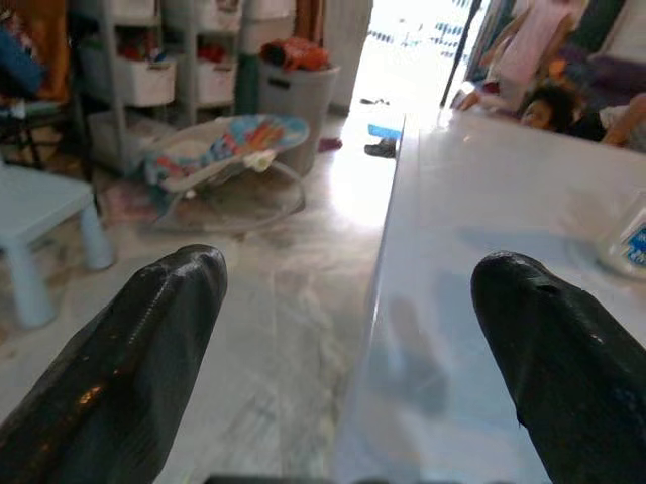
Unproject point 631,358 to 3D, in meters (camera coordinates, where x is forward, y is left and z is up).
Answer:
(0.062, -0.046, -0.018)

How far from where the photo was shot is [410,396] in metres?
0.23

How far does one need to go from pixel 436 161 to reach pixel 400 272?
11.90 inches

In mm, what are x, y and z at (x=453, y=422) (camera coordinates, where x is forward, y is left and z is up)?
(216, -67, -96)

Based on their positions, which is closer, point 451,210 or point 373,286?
point 373,286

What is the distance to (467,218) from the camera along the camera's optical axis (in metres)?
0.44

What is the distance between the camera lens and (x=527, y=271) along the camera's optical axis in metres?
0.09

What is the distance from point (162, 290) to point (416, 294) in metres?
0.25

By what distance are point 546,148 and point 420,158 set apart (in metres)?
0.39

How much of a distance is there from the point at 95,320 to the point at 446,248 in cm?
33.9

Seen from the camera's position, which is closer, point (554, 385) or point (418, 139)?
point (554, 385)

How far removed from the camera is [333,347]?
46.52 inches

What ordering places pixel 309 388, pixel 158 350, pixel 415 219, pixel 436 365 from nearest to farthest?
pixel 158 350 → pixel 436 365 → pixel 415 219 → pixel 309 388

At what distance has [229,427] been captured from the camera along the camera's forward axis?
0.93 metres

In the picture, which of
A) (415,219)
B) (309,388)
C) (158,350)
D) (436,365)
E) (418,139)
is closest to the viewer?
(158,350)

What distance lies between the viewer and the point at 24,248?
0.96 metres

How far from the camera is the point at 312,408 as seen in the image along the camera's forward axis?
3.305ft

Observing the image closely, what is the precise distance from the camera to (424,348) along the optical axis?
0.26 meters

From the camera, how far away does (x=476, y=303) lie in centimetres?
10.3

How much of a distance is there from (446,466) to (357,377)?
0.207 feet

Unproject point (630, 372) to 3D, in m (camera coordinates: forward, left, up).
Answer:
(0.060, -0.045, -0.019)

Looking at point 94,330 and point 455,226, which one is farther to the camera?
point 455,226

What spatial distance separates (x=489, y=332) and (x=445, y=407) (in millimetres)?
146
